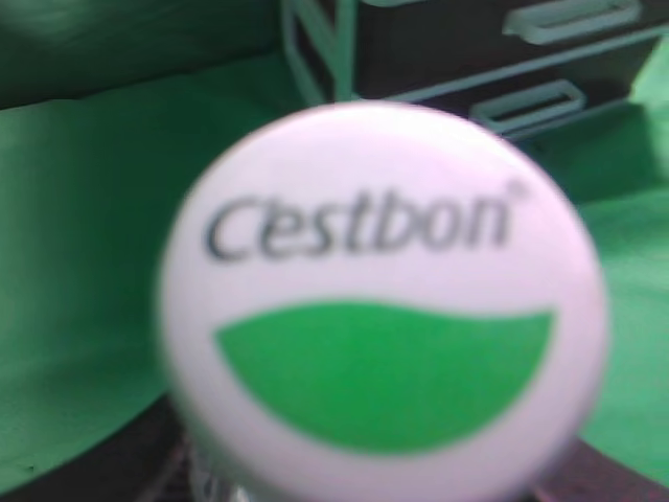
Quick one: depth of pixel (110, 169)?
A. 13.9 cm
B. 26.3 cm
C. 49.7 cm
C.
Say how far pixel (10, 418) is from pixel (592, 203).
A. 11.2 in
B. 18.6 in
B.
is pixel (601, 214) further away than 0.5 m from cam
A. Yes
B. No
B.
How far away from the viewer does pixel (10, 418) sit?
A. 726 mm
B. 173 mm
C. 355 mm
C.
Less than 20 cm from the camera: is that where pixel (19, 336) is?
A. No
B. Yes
A.
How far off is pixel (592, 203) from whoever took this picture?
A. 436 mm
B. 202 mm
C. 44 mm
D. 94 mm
A.
